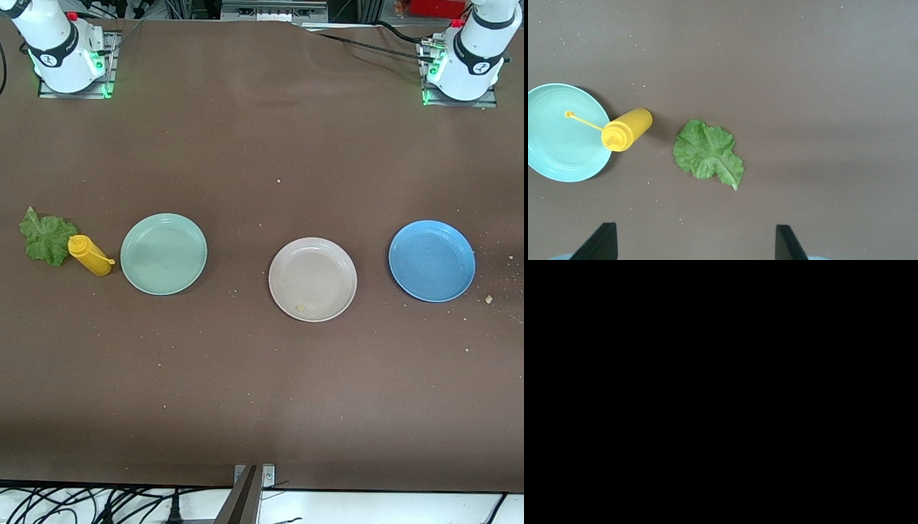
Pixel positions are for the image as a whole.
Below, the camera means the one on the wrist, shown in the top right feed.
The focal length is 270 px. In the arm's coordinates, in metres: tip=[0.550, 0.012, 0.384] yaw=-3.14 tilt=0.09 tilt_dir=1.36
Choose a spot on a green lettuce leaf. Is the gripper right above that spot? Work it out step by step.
Green lettuce leaf: pixel (706, 152)
Where the gripper would land: (713, 123)
Error right in the image ≈ -0.012 m
Error up in the image ≈ -0.058 m
Image right, in the arm's axes = (cos(yaw), sin(yaw)) = (cos(-3.14), sin(-3.14)) = (-1.000, -0.002)
Image up, in the arm's axes = (-sin(yaw), cos(yaw)) = (0.002, -1.000)
Move = error right × image right + error up × image up = -0.012 × (-1.000, -0.002) + (-0.058) × (0.002, -1.000) = (0.012, 0.058) m
Goal = tip + move = (0.550, 0.012) + (0.012, 0.058) = (0.562, 0.070) m
Distance to move = √(0.012² + 0.058²) = 0.059 m
Lined up (within 0.02 m)? 0.059 ≥ 0.02, so no
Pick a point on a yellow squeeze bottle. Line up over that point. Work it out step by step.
Yellow squeeze bottle: pixel (627, 130)
Where the gripper would land: (713, 123)
Error right in the image ≈ -0.125 m
Error up in the image ≈ 0.013 m, after correcting for the viewing angle (in raw pixels, the point is below the landing spot)
Image right, in the arm's axes = (cos(yaw), sin(yaw)) = (cos(-3.14), sin(-3.14)) = (-1.000, -0.002)
Image up, in the arm's axes = (-sin(yaw), cos(yaw)) = (0.002, -1.000)
Move = error right × image right + error up × image up = -0.125 × (-1.000, -0.002) + 0.013 × (0.002, -1.000) = (0.125, -0.013) m
Goal = tip + move = (0.550, 0.012) + (0.125, -0.013) = (0.675, -0.001) m
Distance to move = √(0.125² + (-0.013)²) = 0.126 m
Lined up to begin with (within 0.02 m)? 0.126 ≥ 0.02, so no
